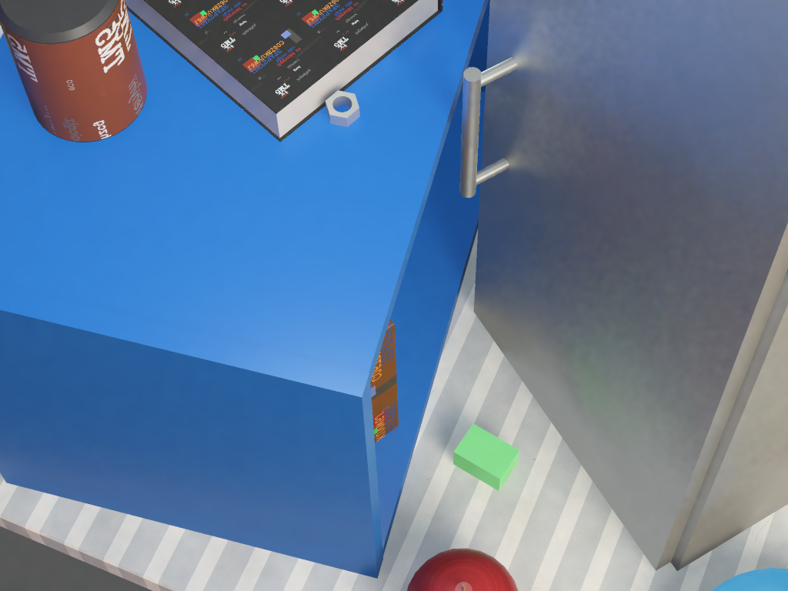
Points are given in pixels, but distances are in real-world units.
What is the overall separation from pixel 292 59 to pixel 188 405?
22.6 centimetres

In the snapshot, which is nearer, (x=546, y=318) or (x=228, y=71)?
(x=228, y=71)

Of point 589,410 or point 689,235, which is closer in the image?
point 689,235

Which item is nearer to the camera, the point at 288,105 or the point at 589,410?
the point at 288,105

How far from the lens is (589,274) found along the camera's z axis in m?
1.042

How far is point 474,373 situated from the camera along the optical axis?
4.266 ft

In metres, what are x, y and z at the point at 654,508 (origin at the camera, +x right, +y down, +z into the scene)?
(0.185, 0.151, 1.149)

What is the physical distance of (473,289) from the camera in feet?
4.386

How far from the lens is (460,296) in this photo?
1334 mm

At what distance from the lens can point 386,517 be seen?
1227 millimetres

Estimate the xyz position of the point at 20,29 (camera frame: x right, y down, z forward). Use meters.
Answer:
(-0.214, -0.153, 0.929)

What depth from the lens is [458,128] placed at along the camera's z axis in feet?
4.571

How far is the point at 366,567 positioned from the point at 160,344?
32.7 cm

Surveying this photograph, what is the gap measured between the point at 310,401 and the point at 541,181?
0.214 meters

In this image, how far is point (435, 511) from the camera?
49.03 inches

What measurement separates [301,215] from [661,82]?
26.7 cm

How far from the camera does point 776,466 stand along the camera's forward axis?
44.16 inches
